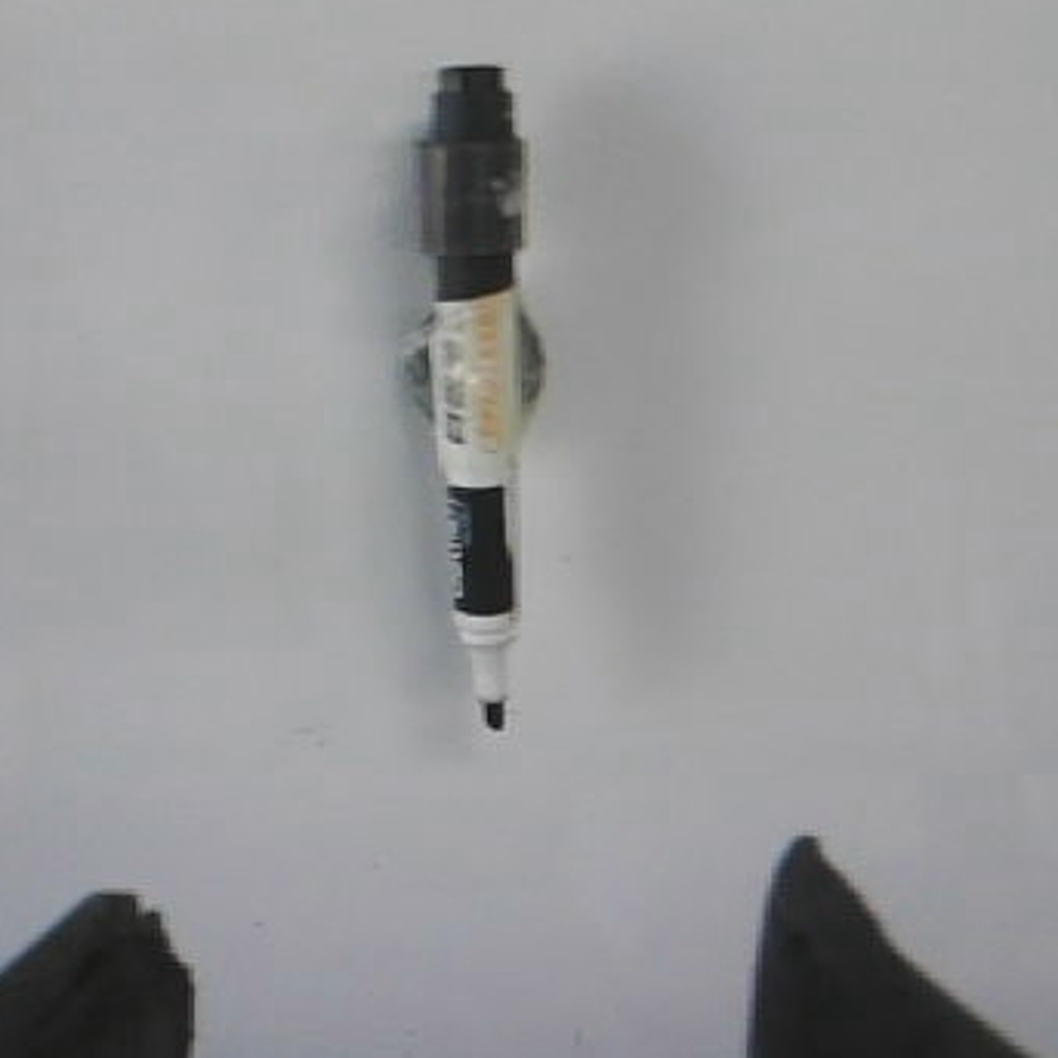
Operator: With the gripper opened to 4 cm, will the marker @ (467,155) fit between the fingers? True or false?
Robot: true
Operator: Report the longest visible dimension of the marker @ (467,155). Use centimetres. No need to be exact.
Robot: about 12 cm
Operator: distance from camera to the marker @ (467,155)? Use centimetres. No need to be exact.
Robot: about 28 cm
